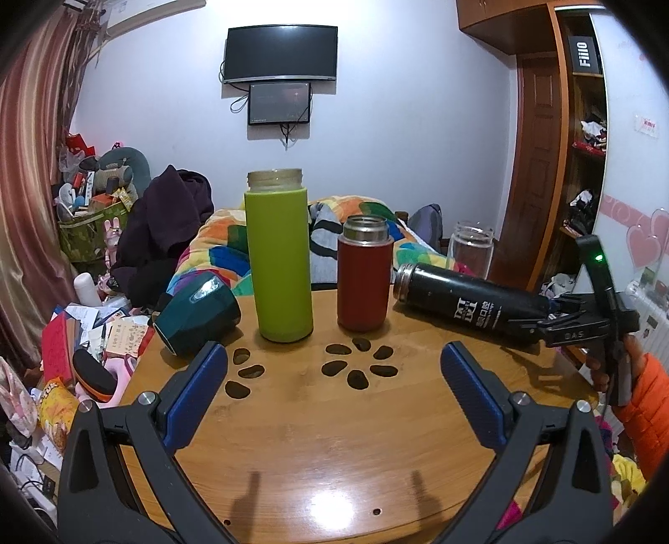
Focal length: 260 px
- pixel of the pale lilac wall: [397, 126]
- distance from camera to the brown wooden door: 167.7 cm
